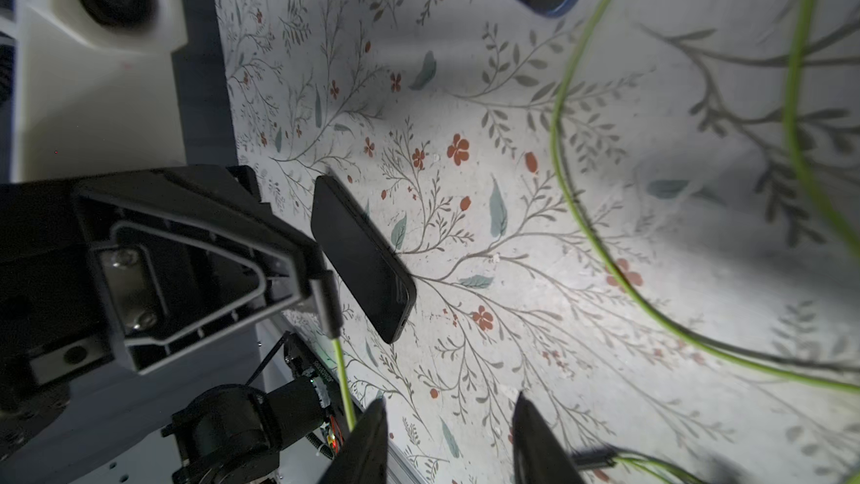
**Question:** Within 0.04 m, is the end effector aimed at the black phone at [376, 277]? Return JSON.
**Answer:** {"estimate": false}

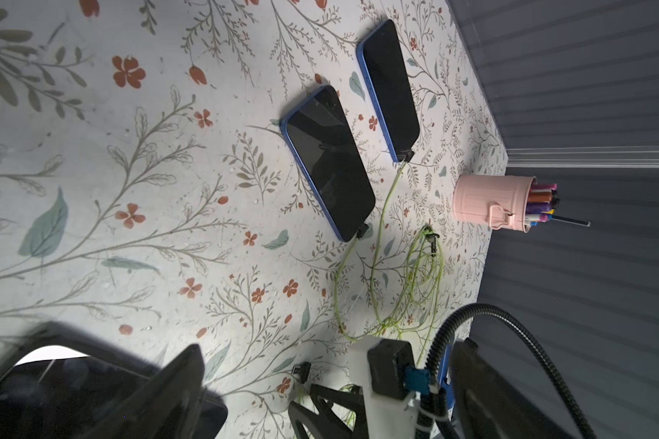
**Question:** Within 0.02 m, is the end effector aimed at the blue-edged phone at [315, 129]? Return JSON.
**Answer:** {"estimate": false}

